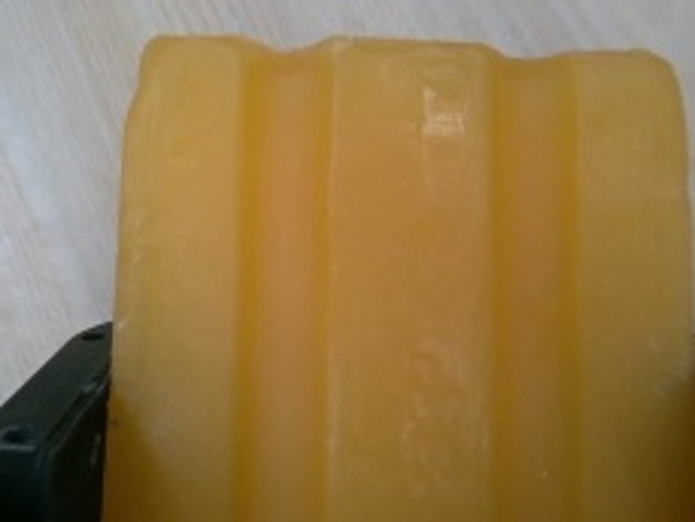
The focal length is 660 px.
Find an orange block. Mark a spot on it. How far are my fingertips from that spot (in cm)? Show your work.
Where the fingertips would meet: at (372, 344), depth ≈ 11.2 cm
Orange block: at (402, 353), depth ≈ 7.3 cm
Forward = object depth - fingertip depth = 7.3 - 11.2 = -3.9 cm
Right of the fingertips ≈ 0.0 cm
Down from the fingertips ≈ -0.1 cm
Distance = √(forward² + right² + down²) = √((-3.9)² + 0.0² + (-0.1)²) = 3.9 cm
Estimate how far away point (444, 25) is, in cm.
13.0
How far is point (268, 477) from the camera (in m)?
0.07
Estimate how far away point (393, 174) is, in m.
0.07
